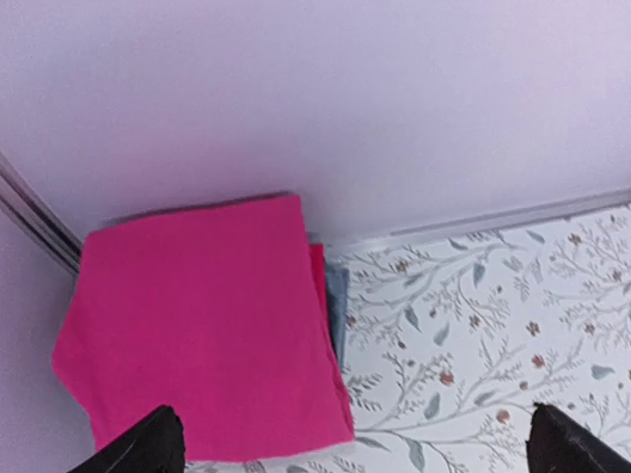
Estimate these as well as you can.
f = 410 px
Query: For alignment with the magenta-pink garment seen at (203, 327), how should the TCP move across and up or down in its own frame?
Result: It's 13.6 centimetres to the left and 14.3 centimetres down.
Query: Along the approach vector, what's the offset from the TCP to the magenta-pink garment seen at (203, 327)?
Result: About 20.7 centimetres.
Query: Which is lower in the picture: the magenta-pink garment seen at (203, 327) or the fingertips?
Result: The fingertips are lower in the picture.
